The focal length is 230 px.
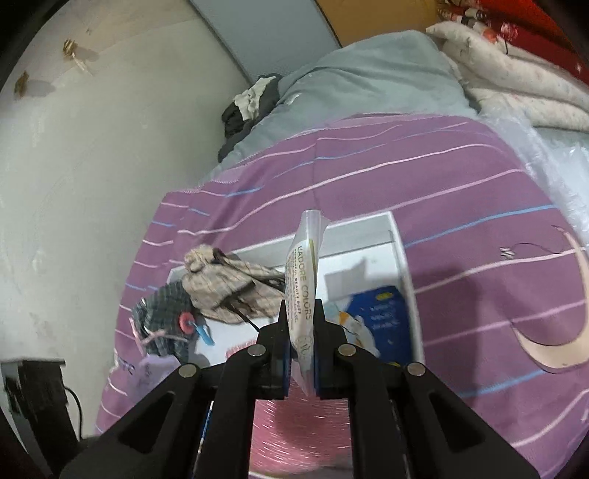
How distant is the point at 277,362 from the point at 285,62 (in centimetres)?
102.0

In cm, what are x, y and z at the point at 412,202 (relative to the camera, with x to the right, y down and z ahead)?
(9.9, -4.0, 17.8)

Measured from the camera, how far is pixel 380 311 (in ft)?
0.501

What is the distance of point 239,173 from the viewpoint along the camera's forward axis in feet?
1.086

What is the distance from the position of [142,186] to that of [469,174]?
2.050ft

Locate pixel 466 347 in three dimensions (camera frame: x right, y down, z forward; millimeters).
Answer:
(111, 66, 108)

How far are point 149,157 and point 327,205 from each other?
0.523 meters

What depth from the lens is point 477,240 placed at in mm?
130

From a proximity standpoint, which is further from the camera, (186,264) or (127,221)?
(127,221)

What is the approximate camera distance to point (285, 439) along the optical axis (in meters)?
0.097

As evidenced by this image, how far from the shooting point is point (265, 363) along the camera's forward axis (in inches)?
2.83

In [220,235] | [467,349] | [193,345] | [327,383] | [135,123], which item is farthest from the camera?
[135,123]

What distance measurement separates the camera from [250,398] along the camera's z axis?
0.055m

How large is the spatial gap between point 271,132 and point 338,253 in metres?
0.346

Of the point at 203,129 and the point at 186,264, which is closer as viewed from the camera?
the point at 186,264

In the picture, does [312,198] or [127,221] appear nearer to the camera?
[312,198]

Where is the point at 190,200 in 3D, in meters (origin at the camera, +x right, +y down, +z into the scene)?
(-0.195, -0.084, 0.365)

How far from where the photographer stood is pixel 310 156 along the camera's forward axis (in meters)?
0.256

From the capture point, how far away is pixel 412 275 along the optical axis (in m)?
0.162

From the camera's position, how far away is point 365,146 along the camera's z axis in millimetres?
229

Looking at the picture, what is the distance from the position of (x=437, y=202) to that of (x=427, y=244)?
3.9 cm

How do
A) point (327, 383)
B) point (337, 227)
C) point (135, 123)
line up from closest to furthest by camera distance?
point (327, 383)
point (337, 227)
point (135, 123)

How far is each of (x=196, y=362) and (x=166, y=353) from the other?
0.037 meters
